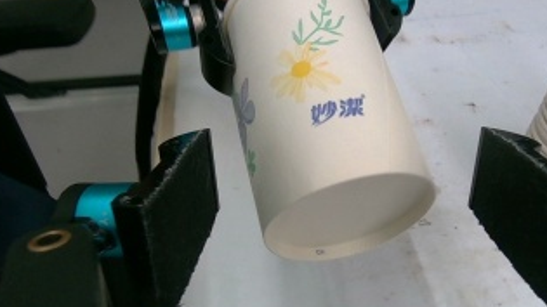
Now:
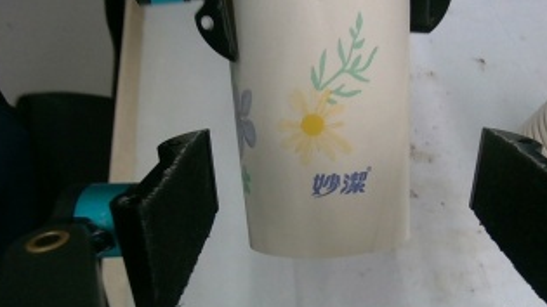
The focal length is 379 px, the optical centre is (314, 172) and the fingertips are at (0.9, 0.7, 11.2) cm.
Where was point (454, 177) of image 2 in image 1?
[463, 203]
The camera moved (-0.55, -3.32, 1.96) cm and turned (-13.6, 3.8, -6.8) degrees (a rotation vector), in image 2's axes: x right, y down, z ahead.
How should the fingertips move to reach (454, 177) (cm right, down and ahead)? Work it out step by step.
Match in image 1: (463, 203)
Lens distortion: small
Without the rotation = (463, 203) rotated by (13.6, -3.8, 6.8) degrees = (436, 129)
Shift in y = 129 - 177 = -48 px
Pixels from centre = 129 - 172 = -43 px
Depth = (focal length * move down - pixels from centre * move ahead) / shift = (379 * (-3.32) - (-43) * 1.96) / (-48) = (-1258.28 - (-84.28)) / (-48) = -1174 / (-48) = 24.5 cm
Right of the camera = (x - centre x) * depth / focal length = (454 - 314) * 24.5 / 379 = 9.1 cm
Down from the camera = (y - centre y) * depth / focal length = (177 - 172) * 24.5 / 379 = 0.3 cm
From the fingertips = (right, down, depth) - fingertips = (9.1, 0.3, 24.5) - (0.9, 0.7, 11.2) = (8.2, -0.4, 13.3) cm
If I closed now, would that point be between the fingertips? no
